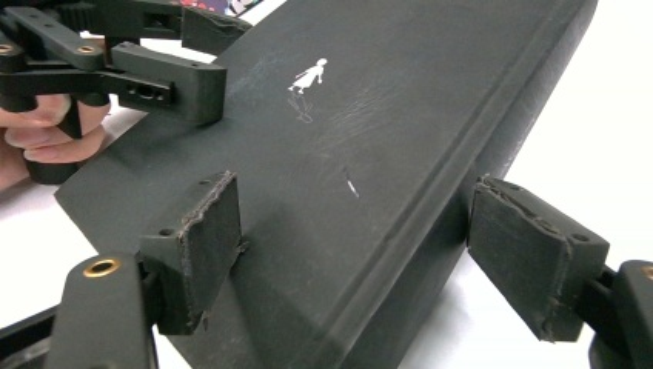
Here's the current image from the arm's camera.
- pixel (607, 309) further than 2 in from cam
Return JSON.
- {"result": true}
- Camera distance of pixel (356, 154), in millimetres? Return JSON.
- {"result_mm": 106}
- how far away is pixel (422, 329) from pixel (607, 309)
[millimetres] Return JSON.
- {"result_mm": 68}
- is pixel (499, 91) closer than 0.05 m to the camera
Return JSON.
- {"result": false}
